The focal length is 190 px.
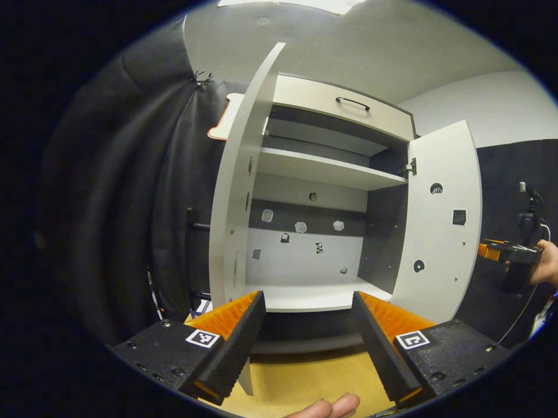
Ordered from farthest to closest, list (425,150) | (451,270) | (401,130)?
(401,130) > (425,150) > (451,270)

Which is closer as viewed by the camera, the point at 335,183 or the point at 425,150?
the point at 425,150

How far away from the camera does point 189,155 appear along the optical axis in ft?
2.38

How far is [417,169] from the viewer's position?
1.411ft

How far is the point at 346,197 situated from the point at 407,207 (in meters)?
0.28

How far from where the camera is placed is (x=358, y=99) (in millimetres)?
443

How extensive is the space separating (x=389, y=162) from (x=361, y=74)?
135.1 cm

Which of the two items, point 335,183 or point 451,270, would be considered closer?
point 451,270

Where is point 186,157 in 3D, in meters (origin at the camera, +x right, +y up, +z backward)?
(-0.418, 0.255, -0.721)

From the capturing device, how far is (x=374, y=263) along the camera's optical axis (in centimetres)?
59.3

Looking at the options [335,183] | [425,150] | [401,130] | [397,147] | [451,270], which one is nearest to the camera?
[451,270]

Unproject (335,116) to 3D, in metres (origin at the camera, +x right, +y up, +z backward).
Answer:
(0.146, 0.297, -0.447)

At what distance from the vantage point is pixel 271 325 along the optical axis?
1.777 feet

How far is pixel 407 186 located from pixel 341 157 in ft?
1.05

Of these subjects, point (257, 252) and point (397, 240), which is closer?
point (397, 240)

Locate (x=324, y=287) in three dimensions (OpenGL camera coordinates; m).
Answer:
(0.150, -0.314, -0.581)

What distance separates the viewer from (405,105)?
1.44 meters

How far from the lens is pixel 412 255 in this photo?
406 mm

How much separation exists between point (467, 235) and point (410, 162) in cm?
32.3

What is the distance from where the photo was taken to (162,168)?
0.66 m

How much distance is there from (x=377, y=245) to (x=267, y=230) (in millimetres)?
413

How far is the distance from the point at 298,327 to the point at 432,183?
0.69 m

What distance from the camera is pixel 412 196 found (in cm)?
44.3
